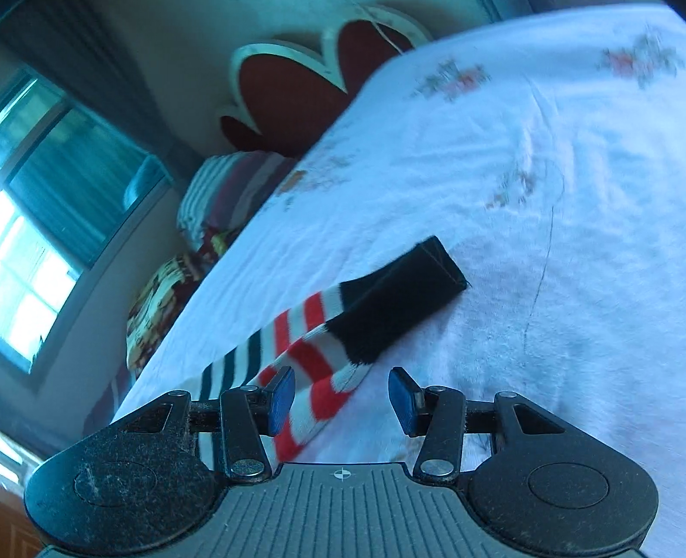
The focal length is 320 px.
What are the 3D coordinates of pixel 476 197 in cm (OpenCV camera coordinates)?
(10.6, -6.6, 23.5)

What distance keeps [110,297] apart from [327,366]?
186.7cm

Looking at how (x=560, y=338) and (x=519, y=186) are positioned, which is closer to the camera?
(x=560, y=338)

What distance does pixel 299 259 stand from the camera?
34.2 cm

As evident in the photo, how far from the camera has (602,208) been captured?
0.506ft

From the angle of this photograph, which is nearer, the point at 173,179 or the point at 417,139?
the point at 417,139

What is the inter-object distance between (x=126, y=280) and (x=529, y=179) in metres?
1.946

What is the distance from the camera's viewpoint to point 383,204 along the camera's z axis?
310 millimetres

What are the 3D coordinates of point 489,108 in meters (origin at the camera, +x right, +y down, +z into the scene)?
(0.164, -0.194, 0.297)

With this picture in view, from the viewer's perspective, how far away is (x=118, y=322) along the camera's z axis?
154.0 cm

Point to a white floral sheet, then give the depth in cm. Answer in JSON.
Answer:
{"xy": [536, 170], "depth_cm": 20.8}

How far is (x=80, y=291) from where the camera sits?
1.413m

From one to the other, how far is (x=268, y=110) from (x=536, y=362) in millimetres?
1557

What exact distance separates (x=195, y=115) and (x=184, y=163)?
319mm

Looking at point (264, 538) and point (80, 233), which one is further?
point (80, 233)

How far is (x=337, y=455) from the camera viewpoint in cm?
17.5

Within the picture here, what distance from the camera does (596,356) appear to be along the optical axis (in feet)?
0.380

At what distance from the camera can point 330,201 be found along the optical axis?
38.7cm
